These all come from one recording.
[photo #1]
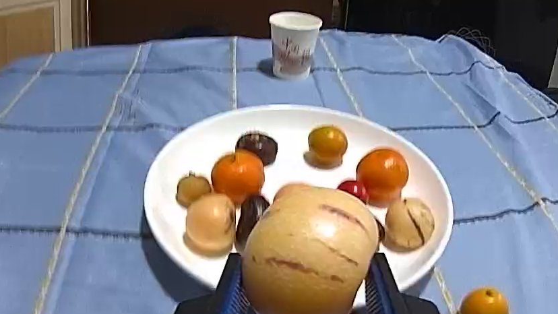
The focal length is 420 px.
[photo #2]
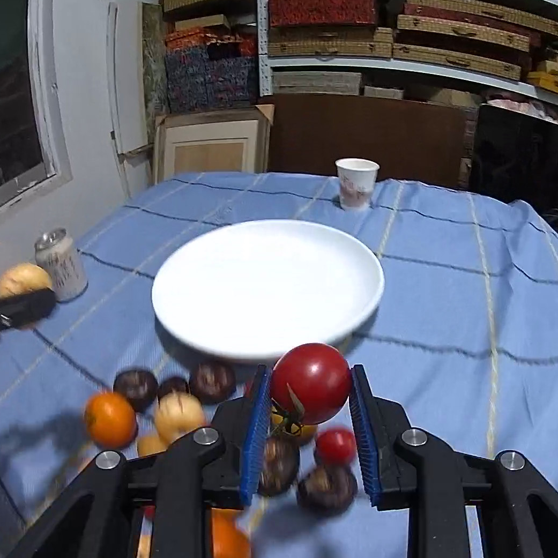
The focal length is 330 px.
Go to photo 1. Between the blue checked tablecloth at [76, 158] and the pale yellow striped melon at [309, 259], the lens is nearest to the pale yellow striped melon.
